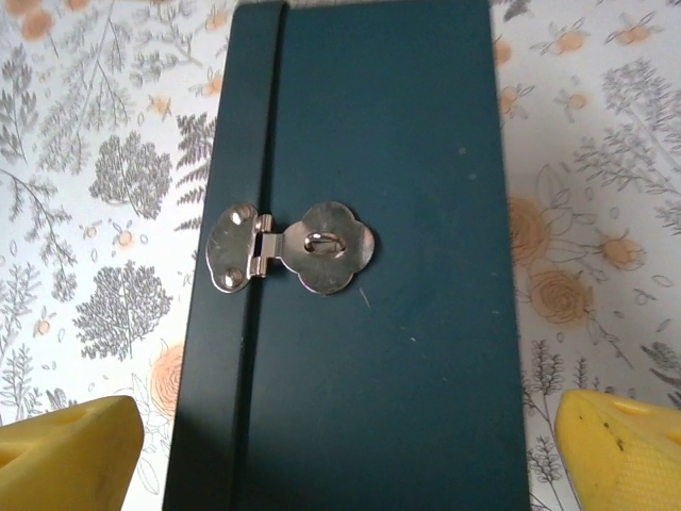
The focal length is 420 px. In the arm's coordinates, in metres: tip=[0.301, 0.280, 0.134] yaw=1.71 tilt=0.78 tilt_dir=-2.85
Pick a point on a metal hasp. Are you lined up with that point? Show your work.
Metal hasp: pixel (293, 248)
Where the gripper would land if lowered vertically: (348, 413)
Gap right in the picture ≈ -0.012 m
Gap up in the picture ≈ 0.038 m
Picture right, in the arm's axes = (cos(yaw), sin(yaw)) = (cos(1.71), sin(1.71)) = (-0.139, 0.990)
Picture up, in the arm's axes = (-sin(yaw), cos(yaw)) = (-0.990, -0.139)
Move = gap right · picture right + gap up · picture up = -0.012 · (-0.139, 0.990) + 0.038 · (-0.990, -0.139) = (-0.036, -0.017) m
New position = tip + move = (0.301, 0.280) + (-0.036, -0.017) = (0.265, 0.263) m
Distance to move = √((-0.036)² + (-0.017)²) = 0.040 m
Lined up (within 0.02 m)? 0.040 ≥ 0.02, so no
